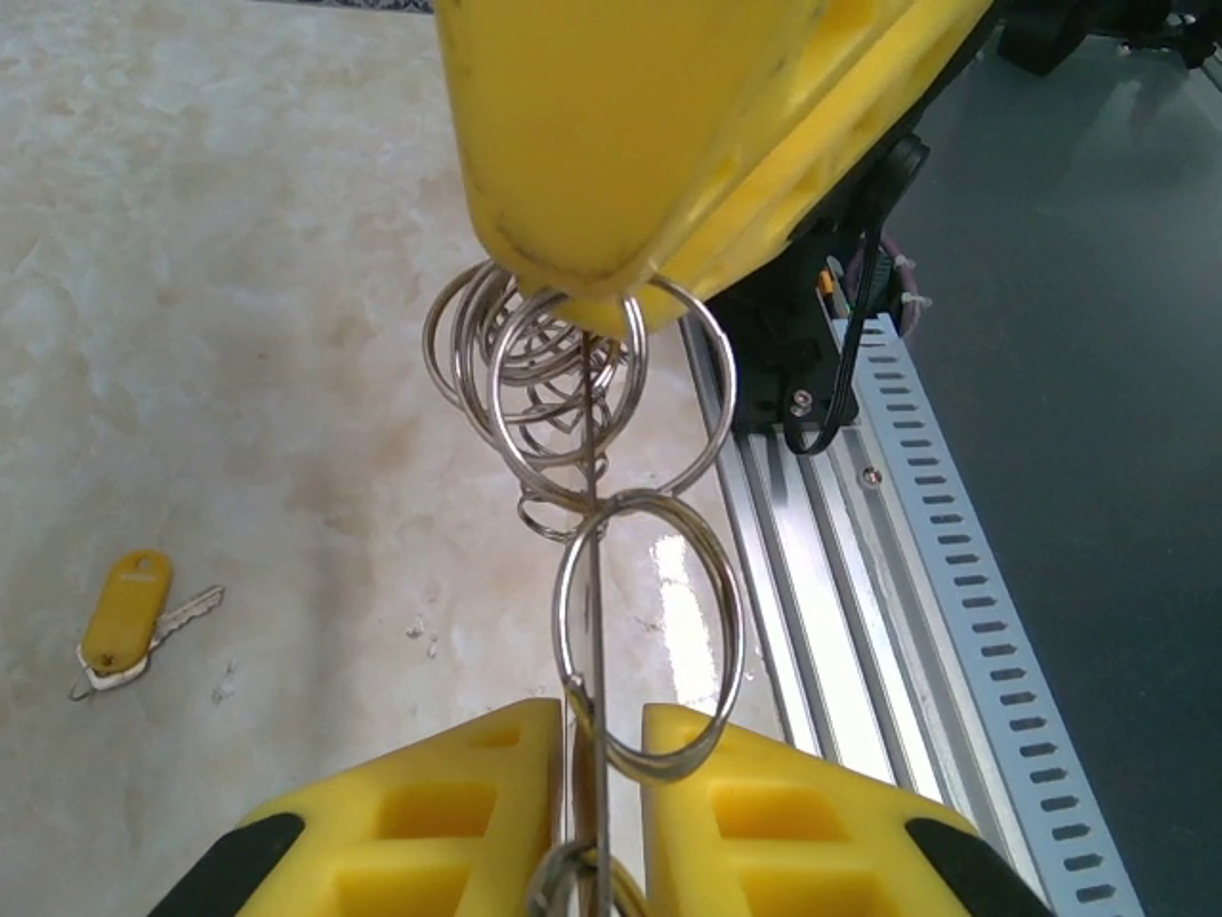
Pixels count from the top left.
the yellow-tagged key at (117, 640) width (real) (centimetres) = 2
